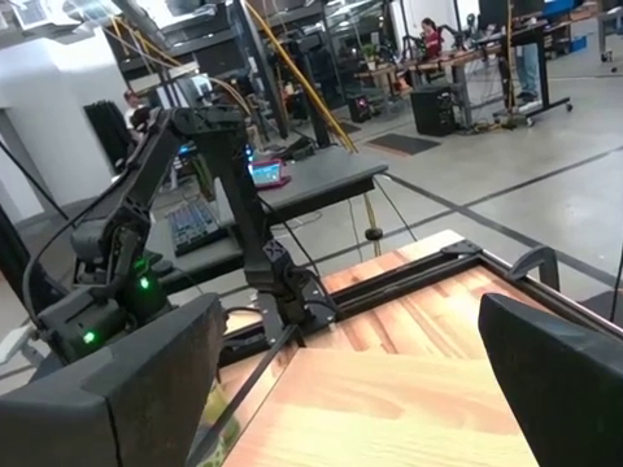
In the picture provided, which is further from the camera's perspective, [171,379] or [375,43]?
[375,43]

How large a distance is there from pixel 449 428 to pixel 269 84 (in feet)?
3.006

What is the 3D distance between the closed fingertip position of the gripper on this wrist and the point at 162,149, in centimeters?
48.7

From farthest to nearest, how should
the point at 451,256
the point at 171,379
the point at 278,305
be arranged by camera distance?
the point at 451,256 > the point at 278,305 > the point at 171,379

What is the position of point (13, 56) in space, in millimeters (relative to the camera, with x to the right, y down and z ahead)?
(-3241, -1929, 4588)

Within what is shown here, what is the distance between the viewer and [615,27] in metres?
4.910

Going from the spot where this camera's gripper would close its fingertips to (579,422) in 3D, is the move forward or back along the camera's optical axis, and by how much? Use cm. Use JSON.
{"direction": "back", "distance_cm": 3.6}

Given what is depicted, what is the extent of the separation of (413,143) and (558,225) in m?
2.788

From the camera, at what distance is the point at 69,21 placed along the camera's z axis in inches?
179.65

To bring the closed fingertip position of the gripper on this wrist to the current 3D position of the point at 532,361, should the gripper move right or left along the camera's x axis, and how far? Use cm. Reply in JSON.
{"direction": "right", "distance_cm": 3.4}

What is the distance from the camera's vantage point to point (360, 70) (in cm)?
518.9

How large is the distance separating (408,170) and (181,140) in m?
3.894

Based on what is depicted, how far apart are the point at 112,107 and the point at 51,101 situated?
0.658 meters

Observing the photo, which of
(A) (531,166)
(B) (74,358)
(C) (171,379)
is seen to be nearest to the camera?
(C) (171,379)

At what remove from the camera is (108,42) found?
4892 mm

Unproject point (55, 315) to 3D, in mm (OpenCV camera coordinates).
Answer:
(-261, 84, 429)

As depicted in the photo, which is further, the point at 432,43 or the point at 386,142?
the point at 386,142

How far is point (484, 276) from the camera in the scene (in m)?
0.764

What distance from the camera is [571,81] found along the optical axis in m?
5.167

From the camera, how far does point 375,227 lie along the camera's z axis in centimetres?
150.7

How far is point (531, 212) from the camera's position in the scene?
2734mm

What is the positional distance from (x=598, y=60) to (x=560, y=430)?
684.0 centimetres

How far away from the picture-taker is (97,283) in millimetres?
464

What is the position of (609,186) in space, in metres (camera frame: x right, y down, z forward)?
(1.981, -0.315, 2.743)

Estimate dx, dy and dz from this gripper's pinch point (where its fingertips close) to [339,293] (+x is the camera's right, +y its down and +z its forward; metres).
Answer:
(0.043, 0.100, 0.722)

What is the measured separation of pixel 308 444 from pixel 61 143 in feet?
18.260

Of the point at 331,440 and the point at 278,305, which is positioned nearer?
the point at 331,440
